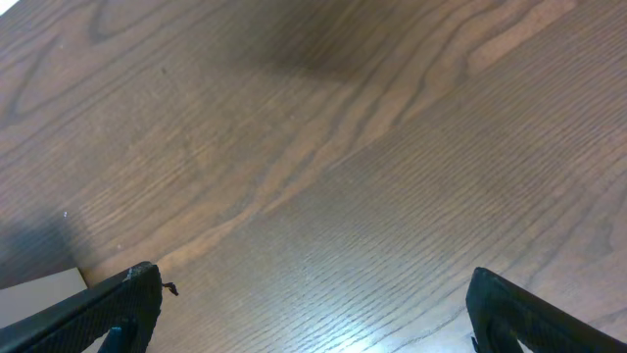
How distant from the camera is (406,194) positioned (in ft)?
0.917

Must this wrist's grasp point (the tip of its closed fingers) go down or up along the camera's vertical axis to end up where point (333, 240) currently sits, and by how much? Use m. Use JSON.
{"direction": "down", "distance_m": 0.025}

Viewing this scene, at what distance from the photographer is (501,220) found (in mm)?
267

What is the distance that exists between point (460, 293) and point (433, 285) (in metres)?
0.023

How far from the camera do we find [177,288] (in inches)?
12.20

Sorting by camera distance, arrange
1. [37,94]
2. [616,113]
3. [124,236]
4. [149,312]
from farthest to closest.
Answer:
[37,94] > [124,236] > [616,113] > [149,312]

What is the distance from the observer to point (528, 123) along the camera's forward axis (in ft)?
0.872

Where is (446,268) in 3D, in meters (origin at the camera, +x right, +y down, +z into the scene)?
(0.117, 0.080, 0.273)

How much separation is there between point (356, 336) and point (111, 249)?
25.7 cm

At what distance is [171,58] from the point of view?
31.8 cm

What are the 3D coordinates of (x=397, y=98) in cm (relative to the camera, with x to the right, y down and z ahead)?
(7.7, -6.8, 28.3)

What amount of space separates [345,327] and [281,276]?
0.073 metres

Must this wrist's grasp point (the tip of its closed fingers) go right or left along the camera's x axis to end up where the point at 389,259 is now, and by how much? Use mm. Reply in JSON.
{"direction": "right", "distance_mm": 70}

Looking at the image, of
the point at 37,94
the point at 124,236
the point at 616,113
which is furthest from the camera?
the point at 37,94

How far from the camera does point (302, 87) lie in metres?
0.297

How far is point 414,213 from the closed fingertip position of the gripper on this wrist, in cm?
20.5

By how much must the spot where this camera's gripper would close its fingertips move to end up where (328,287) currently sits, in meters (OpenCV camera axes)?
(0.017, 0.067, 0.193)

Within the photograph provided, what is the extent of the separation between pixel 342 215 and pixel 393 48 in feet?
0.514

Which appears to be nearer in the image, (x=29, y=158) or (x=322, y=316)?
(x=322, y=316)

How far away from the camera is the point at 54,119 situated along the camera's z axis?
1.108ft

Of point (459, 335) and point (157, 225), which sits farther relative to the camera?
point (157, 225)

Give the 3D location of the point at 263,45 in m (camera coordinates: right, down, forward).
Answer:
(-0.045, -0.124, 0.304)

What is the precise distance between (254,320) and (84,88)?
0.971 ft

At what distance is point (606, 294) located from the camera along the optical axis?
0.831 feet

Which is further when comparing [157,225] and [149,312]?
[157,225]

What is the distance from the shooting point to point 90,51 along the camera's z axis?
0.333 m

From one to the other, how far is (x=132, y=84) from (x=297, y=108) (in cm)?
17.5
